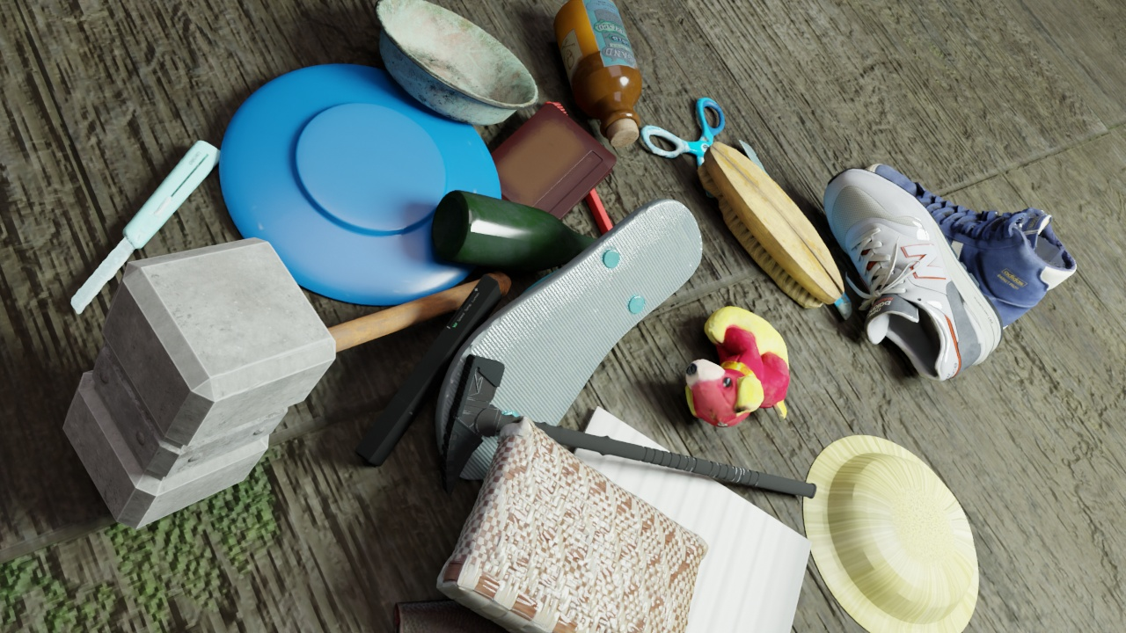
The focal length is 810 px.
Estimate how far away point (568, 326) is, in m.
0.581
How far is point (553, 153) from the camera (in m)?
0.717
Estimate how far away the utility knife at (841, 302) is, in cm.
83.3
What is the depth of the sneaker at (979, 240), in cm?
86.3
